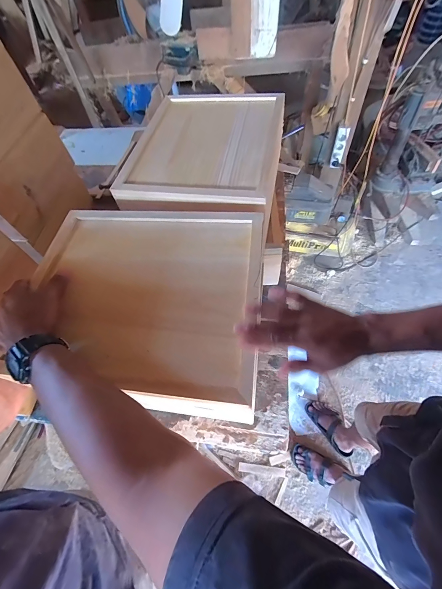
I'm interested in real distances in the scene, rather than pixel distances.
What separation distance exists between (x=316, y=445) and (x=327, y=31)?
1.854m

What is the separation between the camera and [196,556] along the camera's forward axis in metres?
0.162

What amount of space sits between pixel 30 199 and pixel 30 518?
66.2 cm

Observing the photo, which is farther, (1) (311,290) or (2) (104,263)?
(1) (311,290)

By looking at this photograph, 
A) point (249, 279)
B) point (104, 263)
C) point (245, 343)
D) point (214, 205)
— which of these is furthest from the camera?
point (214, 205)

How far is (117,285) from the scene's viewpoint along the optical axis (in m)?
0.421

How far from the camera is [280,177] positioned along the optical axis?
3.031 ft

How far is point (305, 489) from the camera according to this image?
1146mm

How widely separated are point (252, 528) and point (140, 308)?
0.290m

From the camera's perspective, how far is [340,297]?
1.547 meters

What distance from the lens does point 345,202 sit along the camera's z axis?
136.2cm

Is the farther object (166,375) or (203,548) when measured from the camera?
(166,375)

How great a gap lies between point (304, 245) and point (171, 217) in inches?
47.71

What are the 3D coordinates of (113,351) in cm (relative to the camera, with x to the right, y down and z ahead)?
(-14.2, 7.6, 36.4)

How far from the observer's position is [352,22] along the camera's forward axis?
0.991 metres

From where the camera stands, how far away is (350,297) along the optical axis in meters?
1.539

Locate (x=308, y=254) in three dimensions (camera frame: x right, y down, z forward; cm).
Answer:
(52.1, -23.7, 163.6)

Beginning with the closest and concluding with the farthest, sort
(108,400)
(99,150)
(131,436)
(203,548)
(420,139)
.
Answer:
(203,548) → (131,436) → (108,400) → (99,150) → (420,139)

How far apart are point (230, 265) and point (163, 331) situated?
0.138 meters

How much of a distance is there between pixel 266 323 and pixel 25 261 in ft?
1.745

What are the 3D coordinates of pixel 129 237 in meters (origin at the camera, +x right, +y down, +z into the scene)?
(-0.160, -0.098, 0.476)

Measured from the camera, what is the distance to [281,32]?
1189 millimetres

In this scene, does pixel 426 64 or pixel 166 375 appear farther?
pixel 426 64
